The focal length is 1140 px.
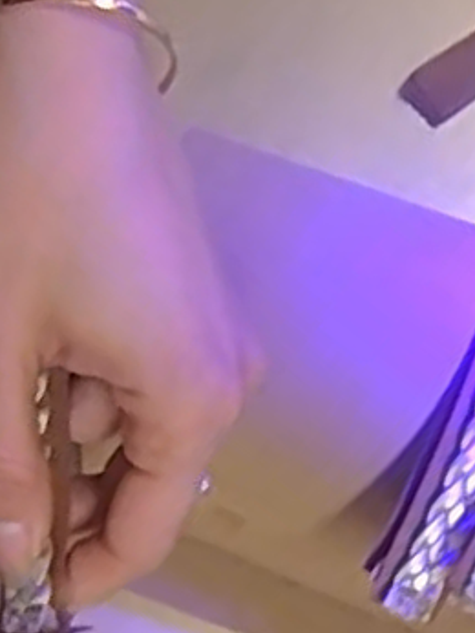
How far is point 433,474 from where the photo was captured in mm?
288

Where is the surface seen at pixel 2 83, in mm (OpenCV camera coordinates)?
(-49, -49, 243)

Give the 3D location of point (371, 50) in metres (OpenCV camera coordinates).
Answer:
(0.049, -0.098, 0.450)

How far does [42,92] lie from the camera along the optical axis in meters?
0.243

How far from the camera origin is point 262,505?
1.120ft

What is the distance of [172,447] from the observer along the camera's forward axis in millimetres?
243

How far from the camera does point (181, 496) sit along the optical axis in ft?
0.819

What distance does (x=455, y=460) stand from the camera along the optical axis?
287mm

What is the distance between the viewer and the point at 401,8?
455 millimetres

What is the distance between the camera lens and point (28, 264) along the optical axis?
0.781 feet

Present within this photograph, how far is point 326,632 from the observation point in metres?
0.378
